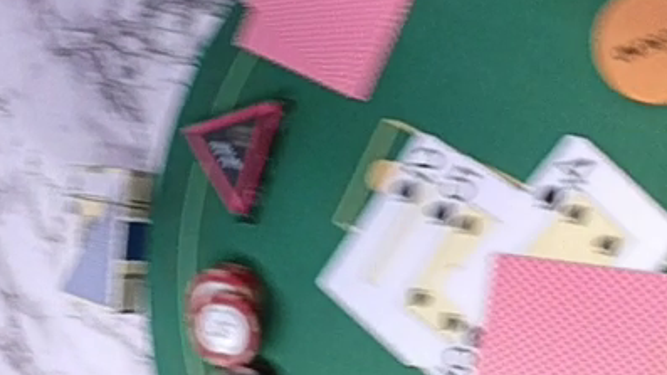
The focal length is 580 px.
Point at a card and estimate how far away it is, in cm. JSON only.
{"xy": [592, 216], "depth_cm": 20.9}
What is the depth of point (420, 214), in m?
0.253
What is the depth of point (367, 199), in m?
0.270
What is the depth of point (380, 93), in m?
0.275
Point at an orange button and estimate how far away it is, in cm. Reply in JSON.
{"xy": [652, 39], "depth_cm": 20.1}
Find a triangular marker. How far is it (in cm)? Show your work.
Pixel: (231, 145)
Edge pixels: (231, 112), (256, 189)
Apparent span = √((256 − 231)² + (189 − 112)²) = 81 px
True span ≈ 4.4 cm
Distance from the camera = focal length × true span ÷ apparent span = 580 × 4.4 ÷ 81 = 31.5 cm
